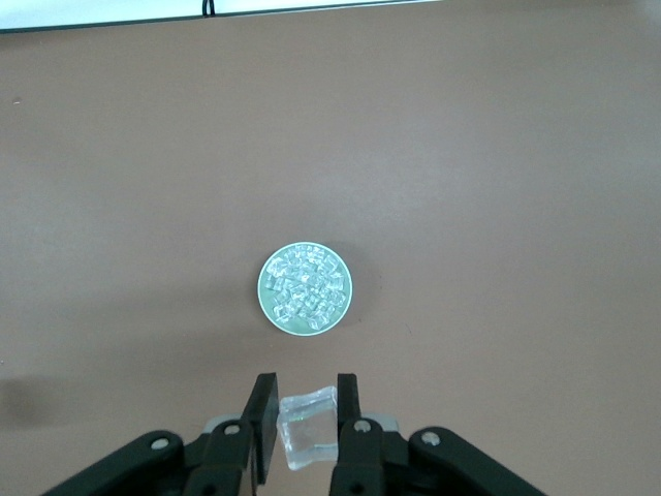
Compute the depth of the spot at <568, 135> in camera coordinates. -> Around 62.0cm
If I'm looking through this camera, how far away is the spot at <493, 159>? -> Around 61.9cm
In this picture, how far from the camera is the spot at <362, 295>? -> Around 62.3cm
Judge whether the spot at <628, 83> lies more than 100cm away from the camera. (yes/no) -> No
